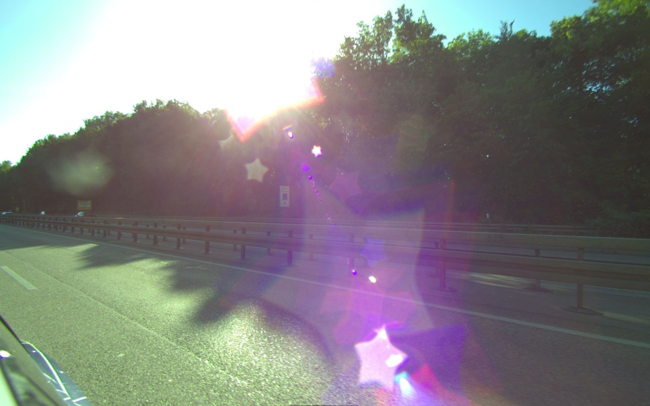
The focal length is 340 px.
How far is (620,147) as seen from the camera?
764 inches

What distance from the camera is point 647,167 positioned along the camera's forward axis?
1696 centimetres

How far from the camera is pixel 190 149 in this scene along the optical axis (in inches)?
1823

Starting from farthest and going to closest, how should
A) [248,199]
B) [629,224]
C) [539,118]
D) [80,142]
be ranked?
[80,142] → [248,199] → [539,118] → [629,224]

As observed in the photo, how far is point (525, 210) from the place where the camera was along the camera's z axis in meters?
19.5

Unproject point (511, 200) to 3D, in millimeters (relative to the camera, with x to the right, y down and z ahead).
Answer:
(11300, -110, 19940)

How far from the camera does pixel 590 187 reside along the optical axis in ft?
60.6

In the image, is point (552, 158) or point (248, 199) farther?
point (248, 199)

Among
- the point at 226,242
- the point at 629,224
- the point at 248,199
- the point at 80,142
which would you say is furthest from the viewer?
the point at 80,142

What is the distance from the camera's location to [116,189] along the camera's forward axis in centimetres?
6191

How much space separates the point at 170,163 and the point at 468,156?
3621cm

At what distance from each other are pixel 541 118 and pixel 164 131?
1723 inches

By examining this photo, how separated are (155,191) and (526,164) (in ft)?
160

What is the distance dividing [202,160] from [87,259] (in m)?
35.0

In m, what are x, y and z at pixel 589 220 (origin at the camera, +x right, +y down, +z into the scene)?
(14.63, 0.96, 18.31)

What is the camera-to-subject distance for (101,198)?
69.7 meters

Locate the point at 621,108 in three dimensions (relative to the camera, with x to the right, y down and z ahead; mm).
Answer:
(16470, -4983, 18443)

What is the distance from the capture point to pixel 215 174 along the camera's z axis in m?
43.5

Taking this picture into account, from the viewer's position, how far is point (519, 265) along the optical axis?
5.09m

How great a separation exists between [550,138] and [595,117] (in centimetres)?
355

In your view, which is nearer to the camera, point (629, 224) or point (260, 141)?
point (629, 224)

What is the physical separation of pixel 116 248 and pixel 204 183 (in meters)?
30.1

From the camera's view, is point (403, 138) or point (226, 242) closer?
point (226, 242)
